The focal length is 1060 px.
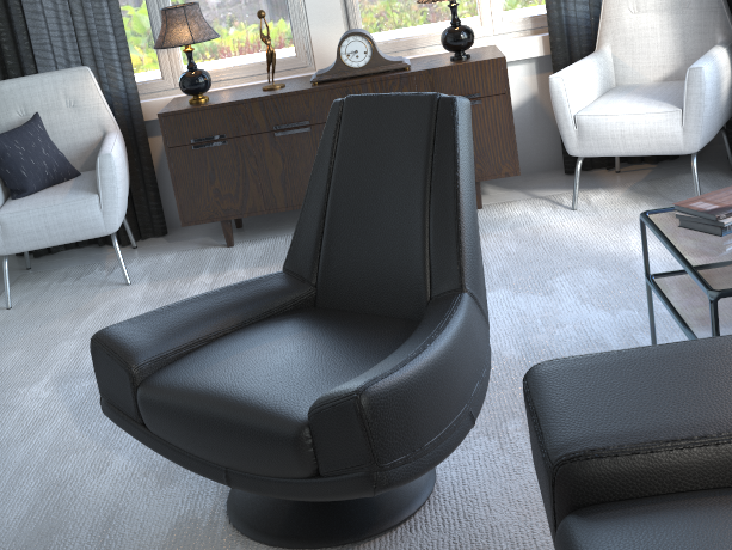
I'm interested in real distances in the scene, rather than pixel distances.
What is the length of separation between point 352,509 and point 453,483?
0.25 meters

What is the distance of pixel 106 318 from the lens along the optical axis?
12.4 ft

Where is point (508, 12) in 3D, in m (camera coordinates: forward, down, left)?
(4.54, -1.13, -0.61)

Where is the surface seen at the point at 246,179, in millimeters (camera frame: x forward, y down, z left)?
(4264, -386, 485)

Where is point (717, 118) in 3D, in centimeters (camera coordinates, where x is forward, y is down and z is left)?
(385, -56, -126)

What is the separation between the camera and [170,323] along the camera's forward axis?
2.41 meters

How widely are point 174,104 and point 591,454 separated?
309cm

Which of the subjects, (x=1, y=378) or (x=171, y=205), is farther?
(x=171, y=205)

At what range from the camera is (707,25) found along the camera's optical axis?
411cm

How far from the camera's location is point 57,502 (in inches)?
101

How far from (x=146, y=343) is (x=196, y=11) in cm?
218

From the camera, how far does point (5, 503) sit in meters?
2.60

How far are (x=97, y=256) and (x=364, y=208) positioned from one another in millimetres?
2430

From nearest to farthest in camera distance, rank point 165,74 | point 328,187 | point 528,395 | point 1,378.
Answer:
point 528,395 → point 328,187 → point 1,378 → point 165,74

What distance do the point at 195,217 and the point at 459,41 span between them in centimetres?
128

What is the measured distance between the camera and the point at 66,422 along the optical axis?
3.00 meters

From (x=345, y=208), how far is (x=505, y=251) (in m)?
1.40

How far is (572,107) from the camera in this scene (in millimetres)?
3989

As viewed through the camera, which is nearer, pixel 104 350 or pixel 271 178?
pixel 104 350

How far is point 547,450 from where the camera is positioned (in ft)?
5.51

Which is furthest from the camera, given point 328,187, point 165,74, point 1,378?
point 165,74

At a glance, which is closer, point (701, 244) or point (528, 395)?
point (528, 395)

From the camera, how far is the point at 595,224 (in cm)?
392
